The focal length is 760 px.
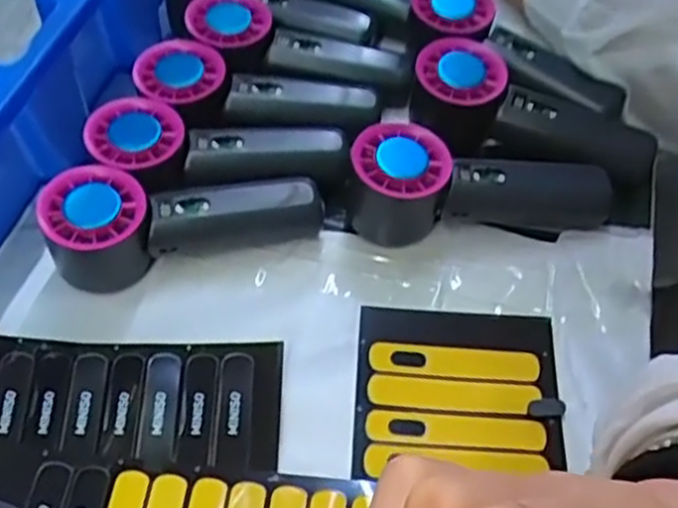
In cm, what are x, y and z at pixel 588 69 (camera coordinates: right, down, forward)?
(16.7, -12.3, 51.0)

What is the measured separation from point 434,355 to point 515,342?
0.05m

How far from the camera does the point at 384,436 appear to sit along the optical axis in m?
0.39

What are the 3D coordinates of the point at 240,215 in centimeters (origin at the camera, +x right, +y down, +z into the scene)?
(-5.7, -2.2, 44.3)

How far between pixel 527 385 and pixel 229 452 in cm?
15.9

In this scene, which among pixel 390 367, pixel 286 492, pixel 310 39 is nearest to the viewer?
pixel 286 492

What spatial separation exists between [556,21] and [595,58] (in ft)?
0.17

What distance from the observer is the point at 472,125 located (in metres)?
0.48

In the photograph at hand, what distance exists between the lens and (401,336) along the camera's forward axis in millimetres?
420

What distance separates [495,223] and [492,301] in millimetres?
51

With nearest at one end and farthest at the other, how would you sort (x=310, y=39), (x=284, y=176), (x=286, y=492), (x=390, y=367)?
(x=286, y=492) < (x=390, y=367) < (x=284, y=176) < (x=310, y=39)

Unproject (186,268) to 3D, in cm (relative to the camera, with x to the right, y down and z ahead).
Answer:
(-8.8, 0.8, 43.9)

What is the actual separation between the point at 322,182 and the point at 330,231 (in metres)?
0.03

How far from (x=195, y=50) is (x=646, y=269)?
30.9cm

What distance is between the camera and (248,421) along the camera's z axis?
387mm

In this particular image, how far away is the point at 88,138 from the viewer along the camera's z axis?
44.9cm

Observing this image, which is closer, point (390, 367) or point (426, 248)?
point (390, 367)

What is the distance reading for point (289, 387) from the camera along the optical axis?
1.330 ft

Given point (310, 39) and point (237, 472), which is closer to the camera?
point (237, 472)

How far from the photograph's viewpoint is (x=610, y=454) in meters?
0.30

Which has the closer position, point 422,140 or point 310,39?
point 422,140

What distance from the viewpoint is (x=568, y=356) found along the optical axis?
16.34 inches

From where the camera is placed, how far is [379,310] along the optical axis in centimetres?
42.9
